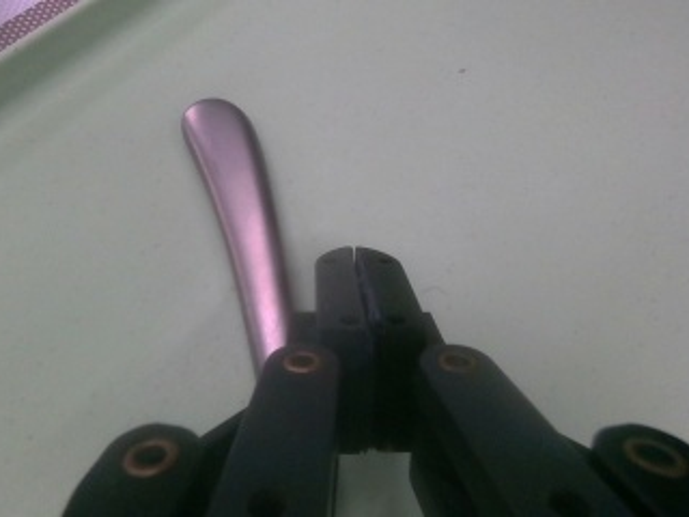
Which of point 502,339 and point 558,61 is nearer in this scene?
point 502,339

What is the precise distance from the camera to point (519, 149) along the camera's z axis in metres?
0.143

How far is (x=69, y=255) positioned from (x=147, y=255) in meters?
0.019

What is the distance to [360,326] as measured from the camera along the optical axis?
0.254ft

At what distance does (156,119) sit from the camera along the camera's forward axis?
0.128 m

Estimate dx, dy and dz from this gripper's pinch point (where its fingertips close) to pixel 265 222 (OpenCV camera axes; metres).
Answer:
(-0.021, -0.017, 0.005)

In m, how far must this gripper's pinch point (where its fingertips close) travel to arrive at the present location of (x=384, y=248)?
0.017

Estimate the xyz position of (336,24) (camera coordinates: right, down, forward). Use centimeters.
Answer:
(-0.3, -7.6, 15.2)

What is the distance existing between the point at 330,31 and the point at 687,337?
13.4 centimetres

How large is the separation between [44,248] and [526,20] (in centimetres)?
16.8

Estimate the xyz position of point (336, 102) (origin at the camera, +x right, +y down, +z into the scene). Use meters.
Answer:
(-0.003, -0.047, 0.140)

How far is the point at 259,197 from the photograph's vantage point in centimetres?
12.2

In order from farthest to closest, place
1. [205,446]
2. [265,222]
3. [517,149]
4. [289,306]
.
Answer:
[517,149] → [265,222] → [289,306] → [205,446]

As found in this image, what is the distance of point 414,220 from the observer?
128 millimetres

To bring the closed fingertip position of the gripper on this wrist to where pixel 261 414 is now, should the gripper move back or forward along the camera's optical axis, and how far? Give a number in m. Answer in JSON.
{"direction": "back", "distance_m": 0.055}

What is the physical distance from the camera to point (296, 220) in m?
0.123

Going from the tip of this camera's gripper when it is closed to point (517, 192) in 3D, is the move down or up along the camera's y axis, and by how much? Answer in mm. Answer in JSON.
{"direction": "up", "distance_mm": 26}

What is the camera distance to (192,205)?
120 millimetres

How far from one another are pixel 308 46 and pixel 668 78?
4.76 inches

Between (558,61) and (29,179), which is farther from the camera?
(558,61)

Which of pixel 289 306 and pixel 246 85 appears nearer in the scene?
pixel 289 306

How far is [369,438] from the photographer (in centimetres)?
7.6

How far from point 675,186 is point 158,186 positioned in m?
0.150

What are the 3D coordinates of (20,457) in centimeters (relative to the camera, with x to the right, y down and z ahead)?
(-6.8, 4.2, 9.3)

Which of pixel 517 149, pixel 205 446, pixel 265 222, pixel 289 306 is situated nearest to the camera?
pixel 205 446

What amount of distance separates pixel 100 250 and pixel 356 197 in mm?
68

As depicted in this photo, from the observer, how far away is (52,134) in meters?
0.121
